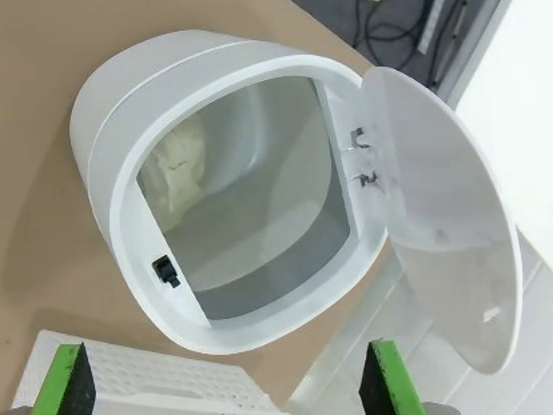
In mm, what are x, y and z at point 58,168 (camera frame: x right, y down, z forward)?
(-136, -25, 281)

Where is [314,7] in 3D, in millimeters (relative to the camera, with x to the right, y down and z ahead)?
(115, -567, 1298)

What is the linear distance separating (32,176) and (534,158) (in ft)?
1.832

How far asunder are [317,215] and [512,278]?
166 mm

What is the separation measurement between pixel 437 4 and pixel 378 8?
0.261m

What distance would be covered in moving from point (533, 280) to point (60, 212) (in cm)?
128.6

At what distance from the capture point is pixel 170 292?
203 mm

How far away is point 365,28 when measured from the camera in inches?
55.52

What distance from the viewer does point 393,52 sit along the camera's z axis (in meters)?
1.500

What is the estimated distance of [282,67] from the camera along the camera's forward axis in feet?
0.582

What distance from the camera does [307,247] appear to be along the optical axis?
0.275 meters

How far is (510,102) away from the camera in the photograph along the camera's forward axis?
0.492 meters

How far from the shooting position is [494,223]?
0.125 metres

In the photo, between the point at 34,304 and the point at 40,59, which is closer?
the point at 40,59

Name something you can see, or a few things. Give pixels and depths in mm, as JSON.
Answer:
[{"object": "white bin", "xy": [210, 206], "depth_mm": 341}]

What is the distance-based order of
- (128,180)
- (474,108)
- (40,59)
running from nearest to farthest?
(128,180), (40,59), (474,108)

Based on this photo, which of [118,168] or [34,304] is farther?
[34,304]

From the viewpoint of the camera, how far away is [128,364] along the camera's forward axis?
1.087ft
